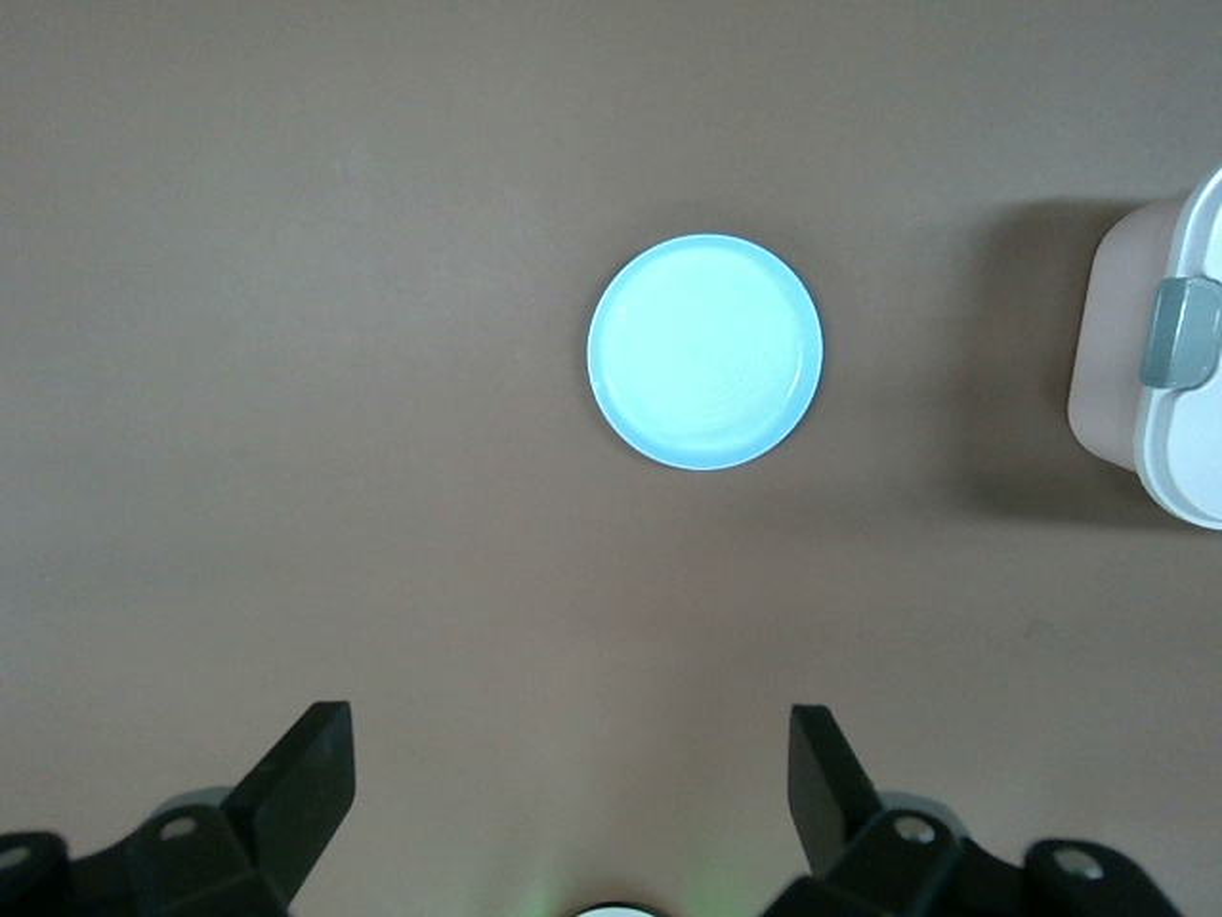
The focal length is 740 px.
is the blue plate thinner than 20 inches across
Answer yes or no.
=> yes
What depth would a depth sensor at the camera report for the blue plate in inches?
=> 23.4
